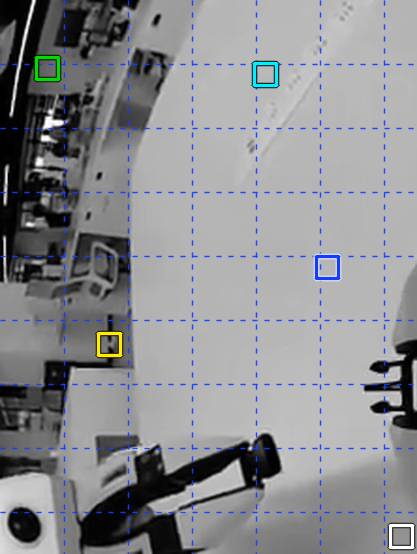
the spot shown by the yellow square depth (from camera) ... 471 cm.
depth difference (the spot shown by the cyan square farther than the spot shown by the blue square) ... 13 cm.
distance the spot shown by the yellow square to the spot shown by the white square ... 479 cm.
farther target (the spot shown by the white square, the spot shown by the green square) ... The spot shown by the green square.
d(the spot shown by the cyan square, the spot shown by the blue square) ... 25 cm.
